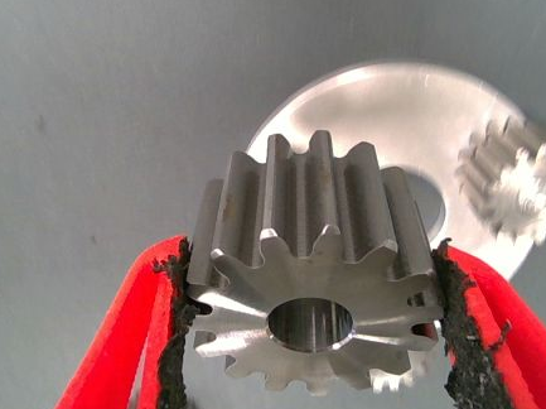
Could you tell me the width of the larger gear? about 4.2 cm
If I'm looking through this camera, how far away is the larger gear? about 8.2 cm
